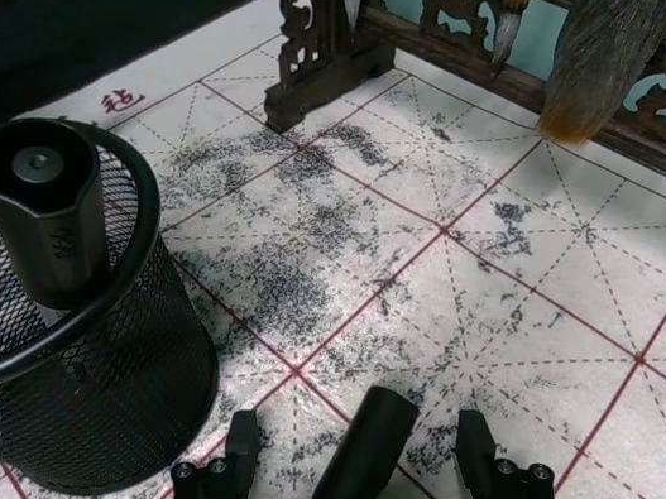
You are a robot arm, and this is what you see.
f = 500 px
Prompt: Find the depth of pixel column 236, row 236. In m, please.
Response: 0.244 m.

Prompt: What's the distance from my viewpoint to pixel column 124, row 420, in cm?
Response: 14.6 cm.

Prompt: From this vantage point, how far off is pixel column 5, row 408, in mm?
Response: 116 mm.

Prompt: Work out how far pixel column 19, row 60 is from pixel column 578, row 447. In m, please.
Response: 0.408 m.

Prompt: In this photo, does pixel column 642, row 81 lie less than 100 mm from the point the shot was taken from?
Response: Nope.

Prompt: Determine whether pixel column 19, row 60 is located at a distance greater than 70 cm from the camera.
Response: Nope.

